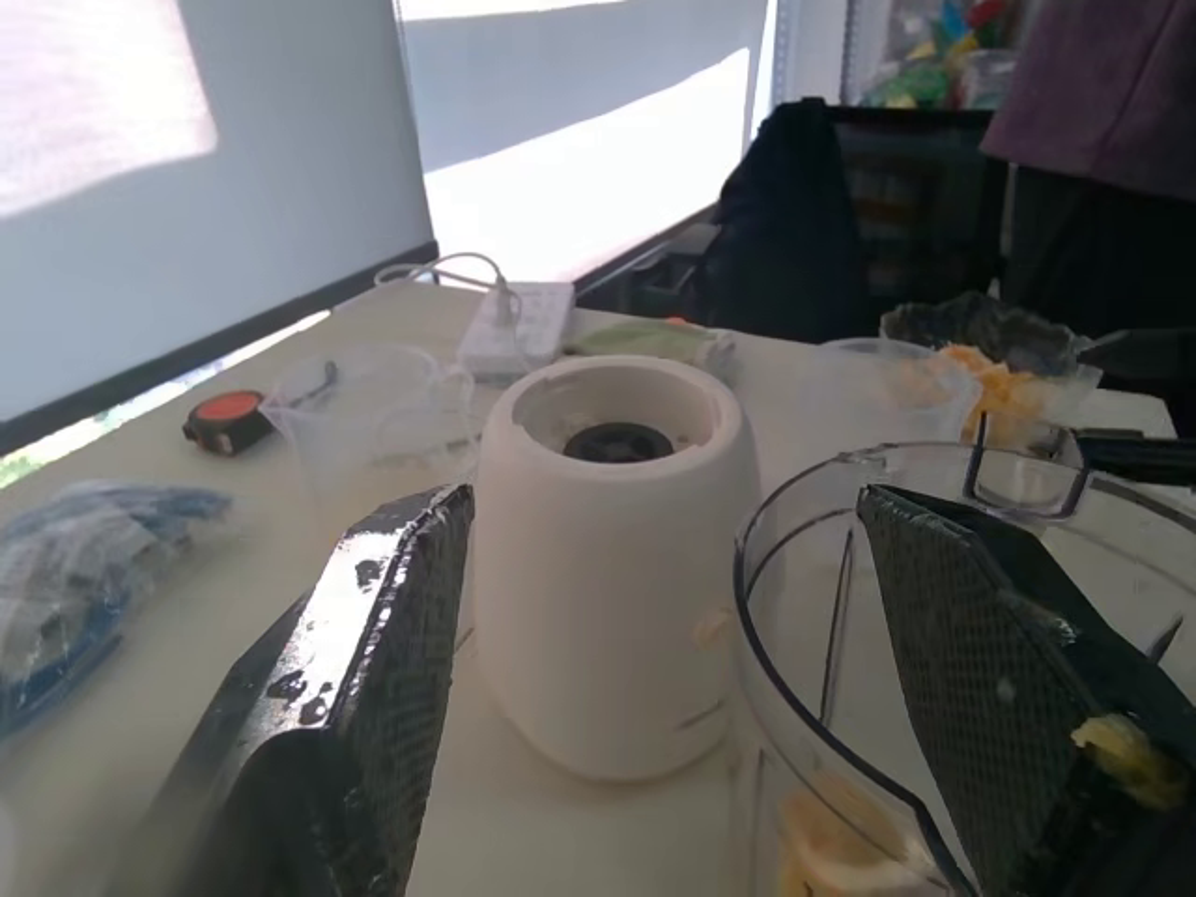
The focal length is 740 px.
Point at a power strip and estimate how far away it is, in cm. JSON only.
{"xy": [488, 354], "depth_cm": 64.8}
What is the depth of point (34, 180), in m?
0.67
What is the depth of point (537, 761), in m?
0.33
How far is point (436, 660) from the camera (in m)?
0.08
